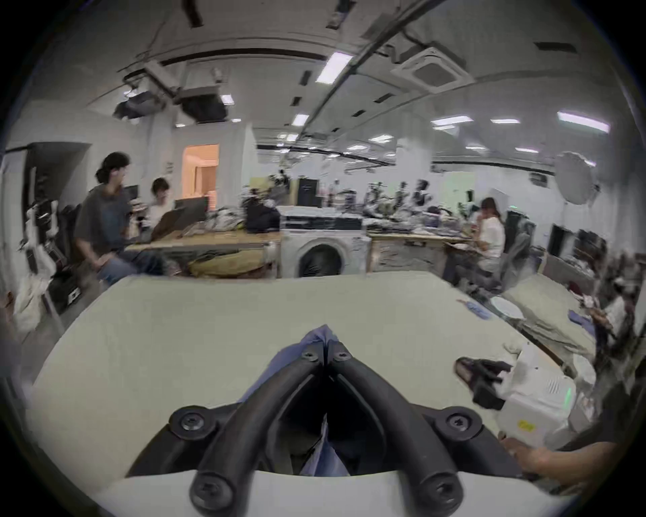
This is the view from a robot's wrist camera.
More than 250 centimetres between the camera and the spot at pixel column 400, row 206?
Yes.
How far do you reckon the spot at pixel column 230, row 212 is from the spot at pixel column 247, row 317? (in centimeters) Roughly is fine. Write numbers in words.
Seventy-seven centimetres.
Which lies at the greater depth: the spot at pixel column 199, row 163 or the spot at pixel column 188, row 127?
The spot at pixel column 199, row 163.
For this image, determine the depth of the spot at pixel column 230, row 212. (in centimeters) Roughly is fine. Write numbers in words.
One hundred thirteen centimetres.
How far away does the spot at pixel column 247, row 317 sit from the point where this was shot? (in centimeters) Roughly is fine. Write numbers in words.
Sixty-five centimetres.
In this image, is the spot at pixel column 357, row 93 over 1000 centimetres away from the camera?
No.
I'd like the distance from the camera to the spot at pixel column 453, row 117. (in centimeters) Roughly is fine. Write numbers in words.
Three hundred nineteen centimetres.
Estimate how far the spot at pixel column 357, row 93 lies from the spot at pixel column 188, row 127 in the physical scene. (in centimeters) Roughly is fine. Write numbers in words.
Six hundred eight centimetres.
